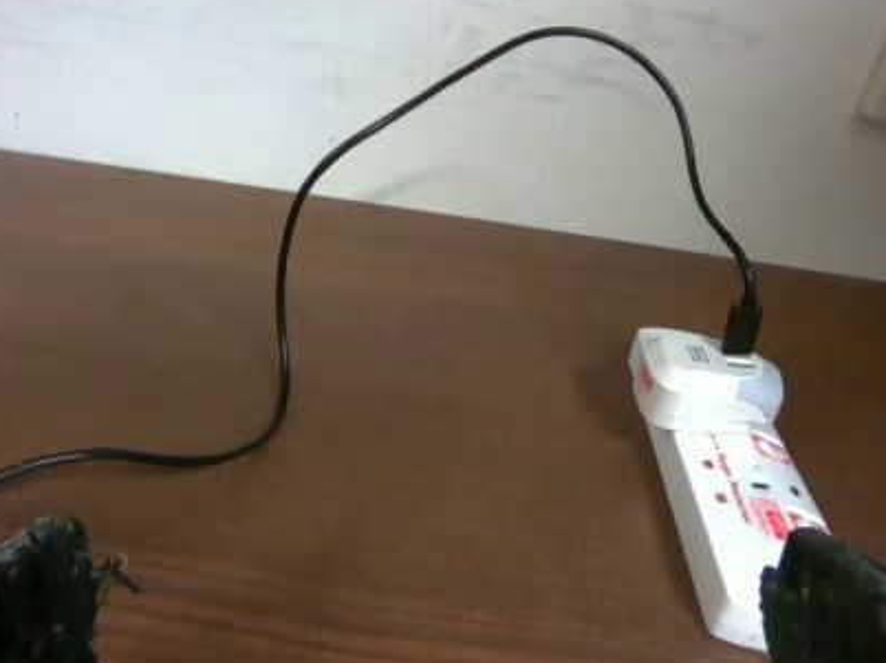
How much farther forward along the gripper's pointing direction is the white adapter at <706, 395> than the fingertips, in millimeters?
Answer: 234
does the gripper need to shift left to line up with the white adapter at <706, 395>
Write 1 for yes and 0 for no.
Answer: 0
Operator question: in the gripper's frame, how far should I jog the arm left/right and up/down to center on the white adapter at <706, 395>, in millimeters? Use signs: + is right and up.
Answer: (132, -123)
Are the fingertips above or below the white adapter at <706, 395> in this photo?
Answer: below
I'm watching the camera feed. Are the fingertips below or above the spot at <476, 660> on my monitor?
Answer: above
